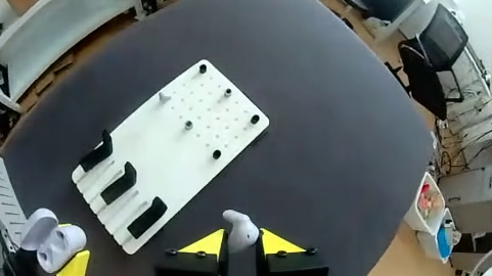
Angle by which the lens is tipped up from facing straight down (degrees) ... 20
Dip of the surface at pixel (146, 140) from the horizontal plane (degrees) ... 0
